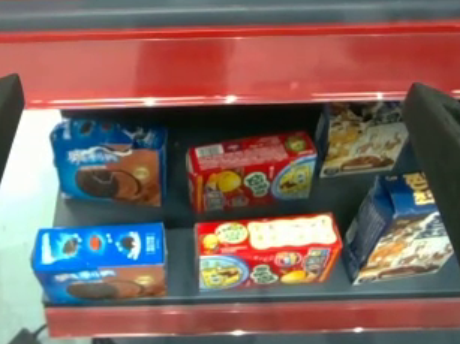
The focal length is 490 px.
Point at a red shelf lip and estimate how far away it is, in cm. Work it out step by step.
Position in the image: (182, 66)
Endpoints: (248, 27), (250, 101)
Span in the image = sqrt((250 - 248)^2 + (101 - 27)^2) = 74 px
True span ≈ 3.9 cm
Depth = focal length * true span / span in the image = 490 * 3.9 / 74 = 25.8 cm
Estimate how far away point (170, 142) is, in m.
0.61
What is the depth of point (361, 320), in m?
0.55
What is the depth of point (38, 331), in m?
0.92
